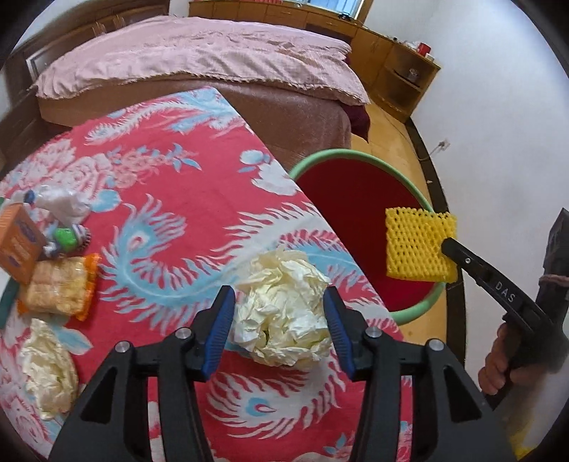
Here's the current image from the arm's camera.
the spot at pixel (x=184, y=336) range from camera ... 7.2 cm
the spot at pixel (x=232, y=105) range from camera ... 57.0 cm
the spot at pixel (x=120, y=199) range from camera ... 16.0 cm
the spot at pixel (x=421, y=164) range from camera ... 143.0 cm
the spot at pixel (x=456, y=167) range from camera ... 101.2 cm
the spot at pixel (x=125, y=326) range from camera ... 11.4 cm
